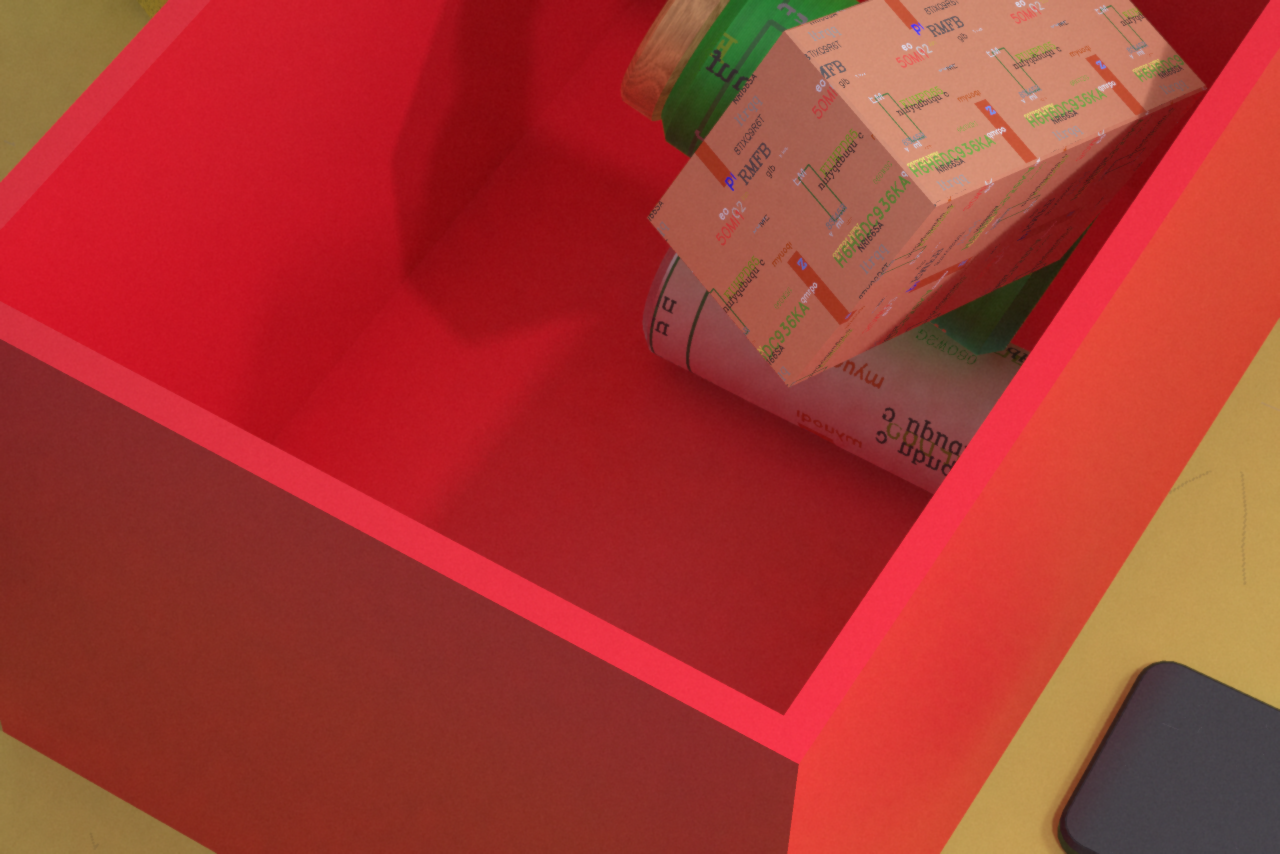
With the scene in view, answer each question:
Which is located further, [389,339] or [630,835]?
[389,339]

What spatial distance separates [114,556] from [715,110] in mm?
240

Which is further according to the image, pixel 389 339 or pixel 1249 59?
pixel 389 339

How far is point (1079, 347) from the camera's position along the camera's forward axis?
3.004ft

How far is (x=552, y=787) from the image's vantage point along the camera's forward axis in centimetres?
92.0

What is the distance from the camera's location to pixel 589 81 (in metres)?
1.246

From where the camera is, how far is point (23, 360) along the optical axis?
90.8cm

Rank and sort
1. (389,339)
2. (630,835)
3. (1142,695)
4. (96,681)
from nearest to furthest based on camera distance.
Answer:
(630,835) → (96,681) → (1142,695) → (389,339)

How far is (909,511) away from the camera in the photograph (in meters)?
1.147

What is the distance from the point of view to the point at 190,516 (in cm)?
92.1

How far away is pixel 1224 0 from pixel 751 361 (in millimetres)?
186

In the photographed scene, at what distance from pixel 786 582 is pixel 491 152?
0.188 m

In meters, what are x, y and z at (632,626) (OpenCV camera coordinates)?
(-0.002, 0.061, 1.119)

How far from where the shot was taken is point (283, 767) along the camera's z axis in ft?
3.286

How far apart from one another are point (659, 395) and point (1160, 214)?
0.876 feet

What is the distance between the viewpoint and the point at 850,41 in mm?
944

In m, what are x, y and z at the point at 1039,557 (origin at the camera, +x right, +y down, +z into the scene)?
(0.110, 0.036, 1.002)

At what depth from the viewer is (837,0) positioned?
109.2cm

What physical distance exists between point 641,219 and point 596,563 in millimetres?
138

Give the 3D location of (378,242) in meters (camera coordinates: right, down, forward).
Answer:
(-0.083, -0.059, 1.158)

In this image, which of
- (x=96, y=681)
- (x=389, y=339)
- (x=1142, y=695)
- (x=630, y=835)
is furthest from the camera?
(x=389, y=339)

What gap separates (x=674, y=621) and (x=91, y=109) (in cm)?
27.1

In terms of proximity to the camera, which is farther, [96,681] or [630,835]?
[96,681]
